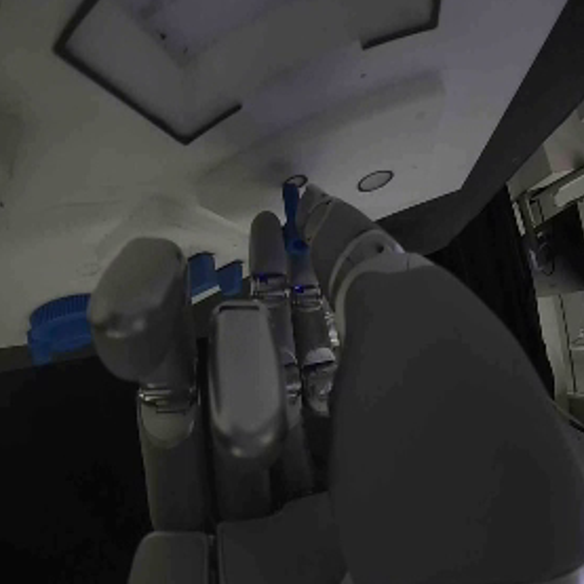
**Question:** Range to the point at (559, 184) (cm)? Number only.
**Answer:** 104.2

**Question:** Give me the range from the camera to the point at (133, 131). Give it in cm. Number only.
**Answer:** 8.2

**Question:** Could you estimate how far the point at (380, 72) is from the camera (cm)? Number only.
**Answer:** 8.8

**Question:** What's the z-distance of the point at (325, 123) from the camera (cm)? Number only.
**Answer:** 10.2

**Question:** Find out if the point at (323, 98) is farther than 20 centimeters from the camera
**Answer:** no

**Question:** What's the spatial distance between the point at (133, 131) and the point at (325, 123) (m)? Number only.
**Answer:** 0.068

